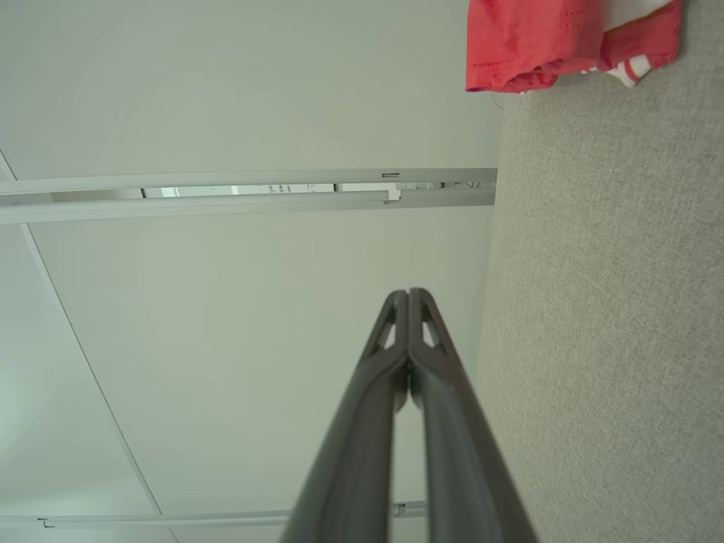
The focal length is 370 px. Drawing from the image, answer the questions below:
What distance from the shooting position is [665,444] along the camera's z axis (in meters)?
0.164

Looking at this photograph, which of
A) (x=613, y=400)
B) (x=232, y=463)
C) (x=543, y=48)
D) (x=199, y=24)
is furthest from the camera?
(x=232, y=463)

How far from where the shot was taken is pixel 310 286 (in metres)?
0.815

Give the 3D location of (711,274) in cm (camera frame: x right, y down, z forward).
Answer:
(14.4, 0.1, 13.8)

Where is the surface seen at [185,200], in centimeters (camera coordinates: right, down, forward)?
(-32.6, -13.2, 71.5)

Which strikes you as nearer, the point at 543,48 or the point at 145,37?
the point at 543,48

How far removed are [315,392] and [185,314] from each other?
13.67 inches

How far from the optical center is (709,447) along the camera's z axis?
141mm

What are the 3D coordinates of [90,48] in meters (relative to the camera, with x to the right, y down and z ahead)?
(-0.445, -0.366, 0.623)

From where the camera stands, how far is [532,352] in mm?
310

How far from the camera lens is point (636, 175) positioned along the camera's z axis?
177 millimetres

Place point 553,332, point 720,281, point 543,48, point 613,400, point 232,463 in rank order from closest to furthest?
point 720,281
point 543,48
point 613,400
point 553,332
point 232,463

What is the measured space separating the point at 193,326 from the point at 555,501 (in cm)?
75.3

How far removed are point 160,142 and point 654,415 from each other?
0.779 meters

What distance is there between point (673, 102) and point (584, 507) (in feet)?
0.821

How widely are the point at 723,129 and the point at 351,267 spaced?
695 mm

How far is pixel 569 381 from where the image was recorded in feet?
0.816

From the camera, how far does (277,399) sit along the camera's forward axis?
91.9cm

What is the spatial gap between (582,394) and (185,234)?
716mm

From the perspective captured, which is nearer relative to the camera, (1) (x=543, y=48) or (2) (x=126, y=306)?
(1) (x=543, y=48)

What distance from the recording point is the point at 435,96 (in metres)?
0.680

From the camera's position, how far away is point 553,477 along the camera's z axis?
0.276 metres

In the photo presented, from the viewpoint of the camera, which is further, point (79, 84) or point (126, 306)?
point (126, 306)
